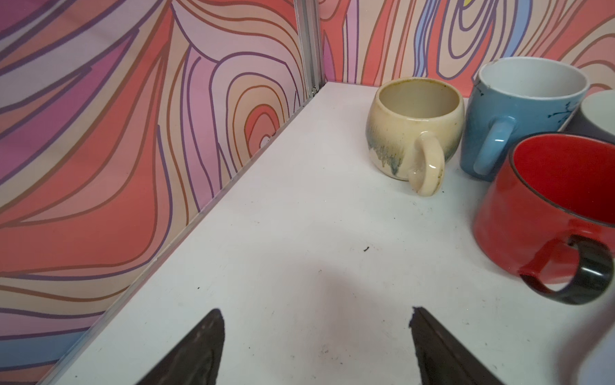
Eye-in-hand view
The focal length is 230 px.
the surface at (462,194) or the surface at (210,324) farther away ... The surface at (462,194)
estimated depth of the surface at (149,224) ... 30.0cm
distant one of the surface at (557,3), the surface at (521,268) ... The surface at (557,3)
